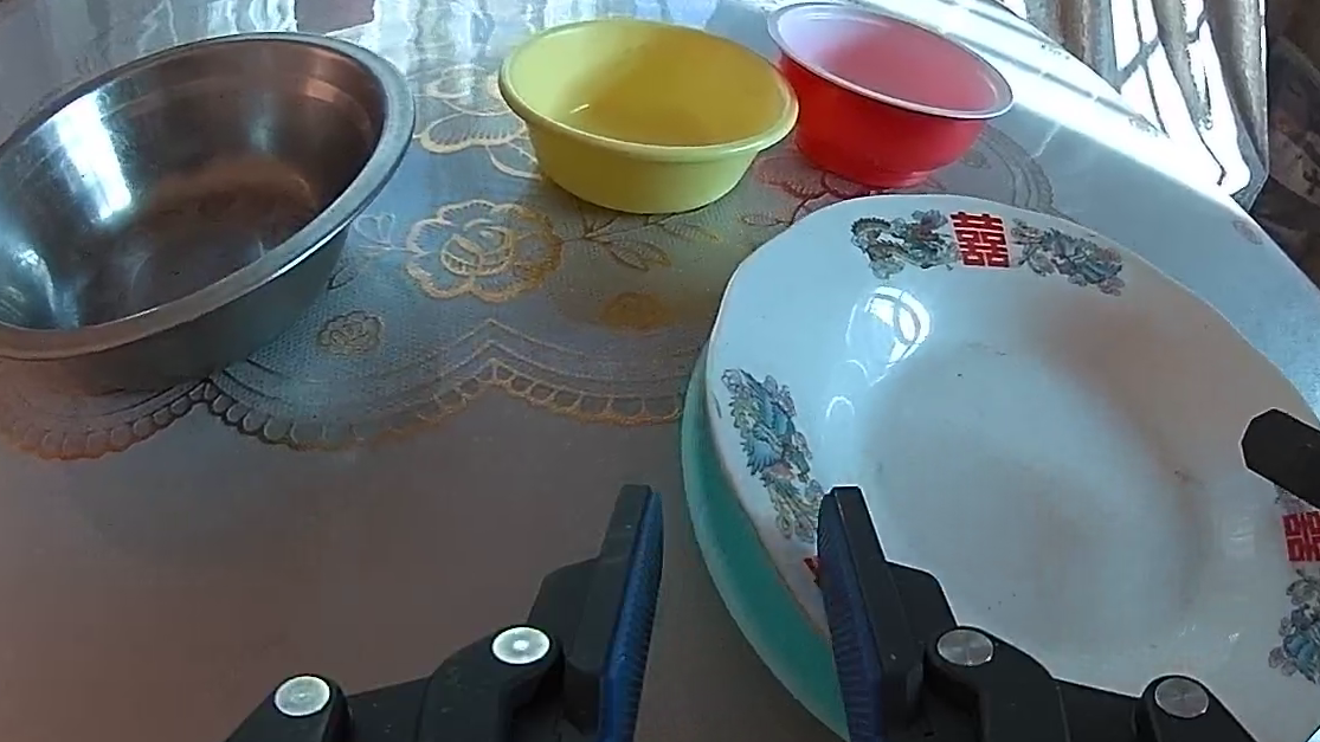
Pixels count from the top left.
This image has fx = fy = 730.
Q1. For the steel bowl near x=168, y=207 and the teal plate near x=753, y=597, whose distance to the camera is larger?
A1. steel bowl

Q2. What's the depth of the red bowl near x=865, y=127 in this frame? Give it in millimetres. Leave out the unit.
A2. 289

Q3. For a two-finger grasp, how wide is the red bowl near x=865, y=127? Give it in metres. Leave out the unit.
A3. 0.089

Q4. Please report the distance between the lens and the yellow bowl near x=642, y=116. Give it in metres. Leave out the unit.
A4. 0.317

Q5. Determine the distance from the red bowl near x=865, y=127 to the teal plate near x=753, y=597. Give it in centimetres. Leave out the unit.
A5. 21.0

